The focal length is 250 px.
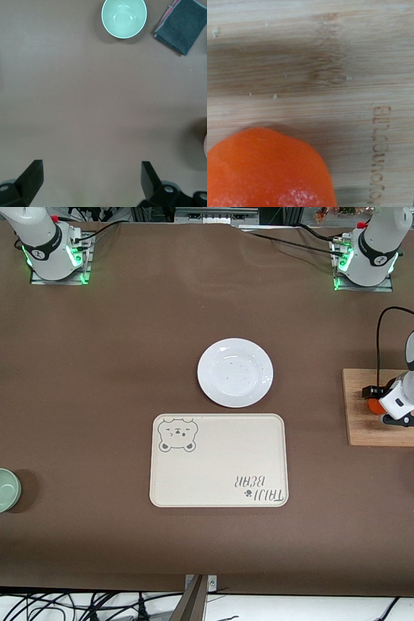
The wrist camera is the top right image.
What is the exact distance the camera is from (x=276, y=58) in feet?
0.41

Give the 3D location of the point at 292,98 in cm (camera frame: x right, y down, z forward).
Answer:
(-1.0, -0.2, 13.2)

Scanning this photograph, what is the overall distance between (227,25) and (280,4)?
27mm

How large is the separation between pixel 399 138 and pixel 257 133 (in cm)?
8.2

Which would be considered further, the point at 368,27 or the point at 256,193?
the point at 368,27

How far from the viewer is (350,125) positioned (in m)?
0.14

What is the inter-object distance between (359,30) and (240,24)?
0.191 feet

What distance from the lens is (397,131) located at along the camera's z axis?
14.6 centimetres

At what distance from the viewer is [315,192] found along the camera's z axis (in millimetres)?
105

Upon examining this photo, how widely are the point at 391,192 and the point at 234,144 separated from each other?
0.350 ft

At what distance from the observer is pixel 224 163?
3.99 inches

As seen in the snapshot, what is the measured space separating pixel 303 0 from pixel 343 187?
0.11 meters

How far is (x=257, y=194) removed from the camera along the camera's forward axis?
0.312 ft

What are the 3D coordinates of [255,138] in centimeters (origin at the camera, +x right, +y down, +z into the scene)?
(-2.6, 1.6, 11.3)

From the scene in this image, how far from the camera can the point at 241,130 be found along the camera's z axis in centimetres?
13.4

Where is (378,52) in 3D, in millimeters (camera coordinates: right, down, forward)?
(34, -26, 130)

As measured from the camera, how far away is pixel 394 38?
129mm

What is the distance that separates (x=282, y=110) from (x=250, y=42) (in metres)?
0.04

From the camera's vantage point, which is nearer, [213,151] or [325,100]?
[213,151]

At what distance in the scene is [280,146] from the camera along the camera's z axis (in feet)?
0.36
